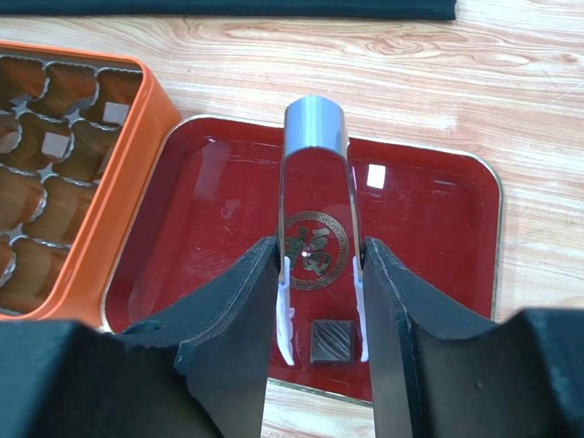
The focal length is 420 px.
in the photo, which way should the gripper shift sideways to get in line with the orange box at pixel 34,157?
Left

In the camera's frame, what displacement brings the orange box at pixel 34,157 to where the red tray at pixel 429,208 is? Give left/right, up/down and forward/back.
27.8cm right, then 3.6cm down, then 0.6cm back

